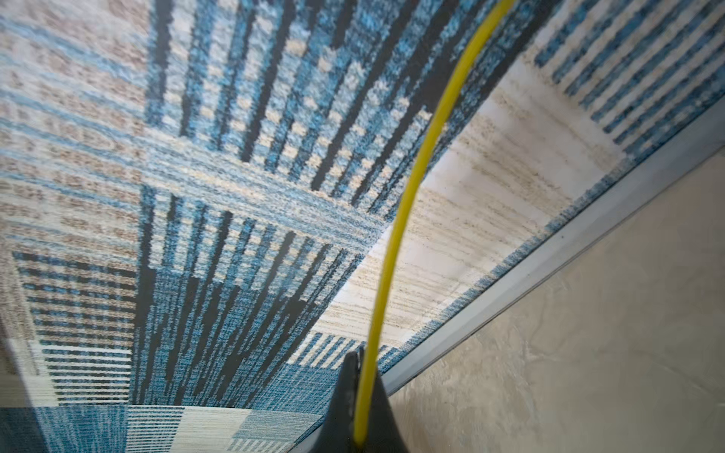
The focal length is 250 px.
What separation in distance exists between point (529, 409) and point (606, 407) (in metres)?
0.042

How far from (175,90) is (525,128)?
0.180m

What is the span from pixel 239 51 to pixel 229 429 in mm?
502

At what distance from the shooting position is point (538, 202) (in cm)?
18.1

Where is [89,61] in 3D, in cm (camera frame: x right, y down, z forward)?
(-11.0, -6.2, 10.4)

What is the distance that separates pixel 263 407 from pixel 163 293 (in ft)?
0.841

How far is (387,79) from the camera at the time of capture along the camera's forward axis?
0.122m

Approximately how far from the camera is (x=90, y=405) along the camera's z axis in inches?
11.46

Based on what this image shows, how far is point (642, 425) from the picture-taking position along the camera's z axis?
12.4 cm

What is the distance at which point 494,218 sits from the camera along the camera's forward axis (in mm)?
186

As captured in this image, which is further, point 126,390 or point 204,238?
point 126,390

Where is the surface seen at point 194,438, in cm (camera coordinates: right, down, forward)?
(-26.6, 32.7, 41.2)

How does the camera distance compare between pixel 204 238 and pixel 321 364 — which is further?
pixel 321 364

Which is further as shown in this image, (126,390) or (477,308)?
(126,390)

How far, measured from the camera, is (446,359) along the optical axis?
0.229m

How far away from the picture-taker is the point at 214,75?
0.113m

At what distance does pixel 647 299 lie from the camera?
0.444ft
